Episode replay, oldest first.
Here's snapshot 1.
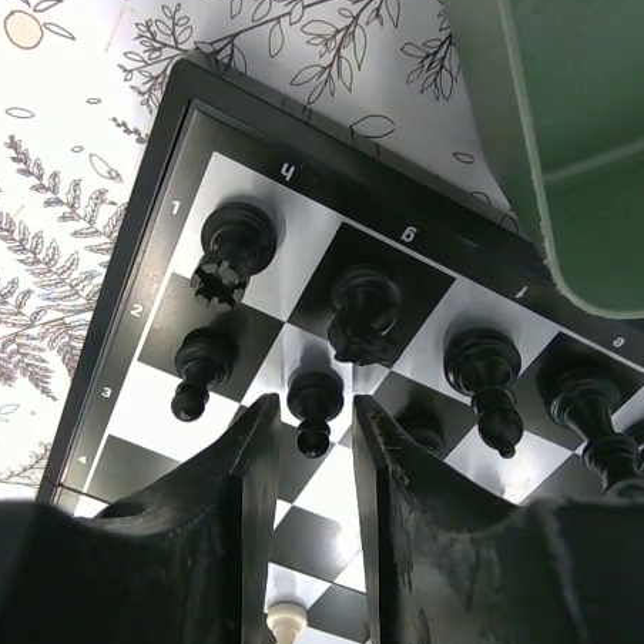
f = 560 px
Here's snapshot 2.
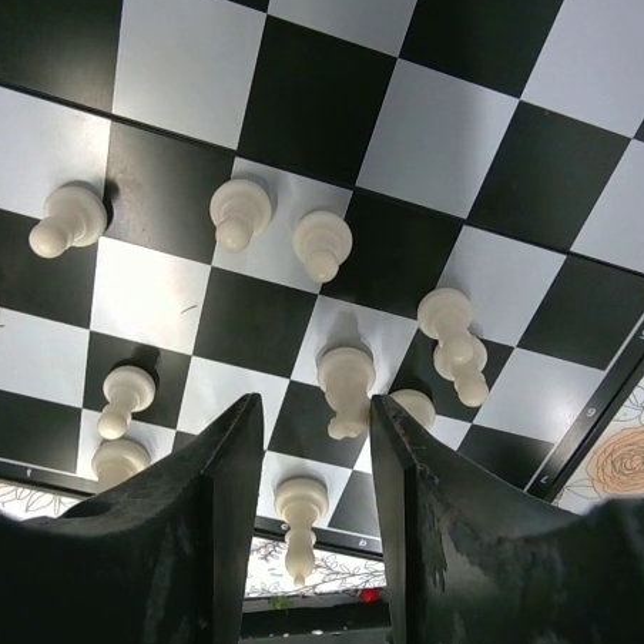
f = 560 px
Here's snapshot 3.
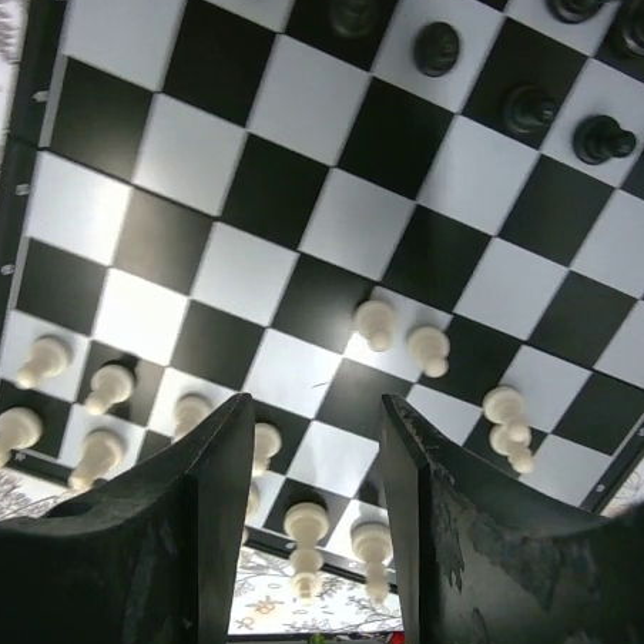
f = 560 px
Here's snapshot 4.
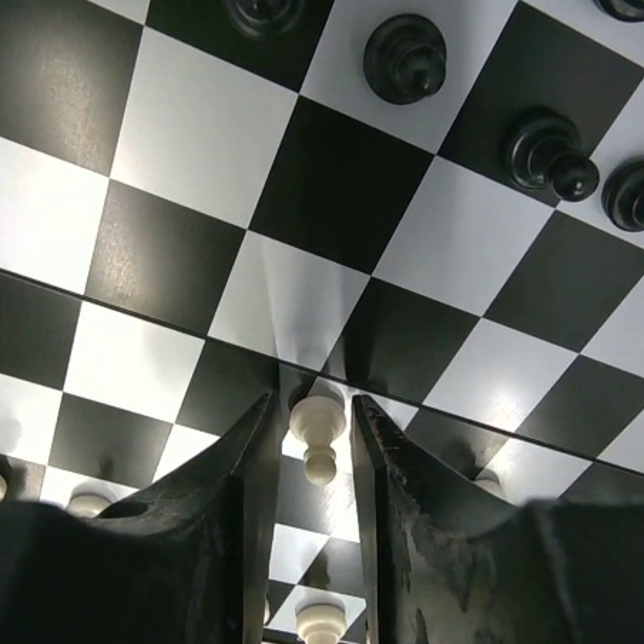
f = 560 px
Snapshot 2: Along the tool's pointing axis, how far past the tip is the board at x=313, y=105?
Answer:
1.9 inches
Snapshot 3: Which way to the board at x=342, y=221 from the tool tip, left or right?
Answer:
right
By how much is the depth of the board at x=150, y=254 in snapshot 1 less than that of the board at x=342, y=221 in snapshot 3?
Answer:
2.4 inches
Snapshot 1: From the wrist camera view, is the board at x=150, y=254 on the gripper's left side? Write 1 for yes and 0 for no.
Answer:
1
